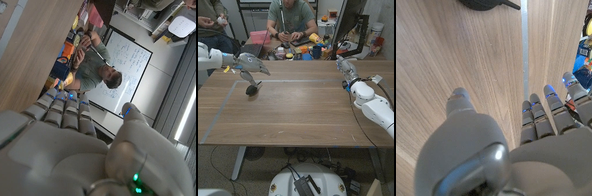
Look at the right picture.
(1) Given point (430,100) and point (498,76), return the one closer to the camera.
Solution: Point (430,100).
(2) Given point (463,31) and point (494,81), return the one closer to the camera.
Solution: Point (463,31).
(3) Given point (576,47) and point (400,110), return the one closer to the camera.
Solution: Point (400,110).
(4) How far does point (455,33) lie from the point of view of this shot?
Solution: 250 mm.
